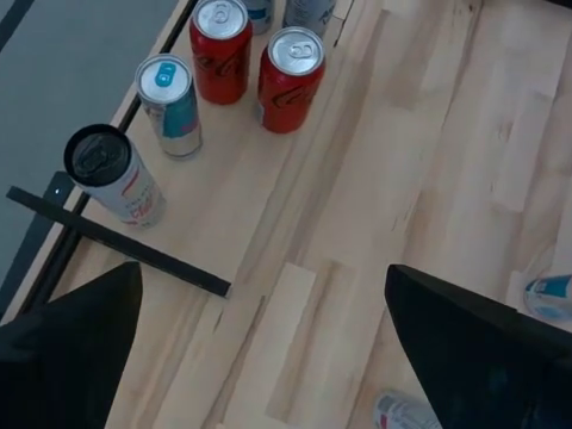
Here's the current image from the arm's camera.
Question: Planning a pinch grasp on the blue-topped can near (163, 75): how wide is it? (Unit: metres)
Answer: 0.049

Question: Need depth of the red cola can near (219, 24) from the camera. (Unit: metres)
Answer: 0.378

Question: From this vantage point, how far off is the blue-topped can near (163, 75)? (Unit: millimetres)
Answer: 350

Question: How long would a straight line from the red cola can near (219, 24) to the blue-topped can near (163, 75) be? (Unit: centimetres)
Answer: 8.3

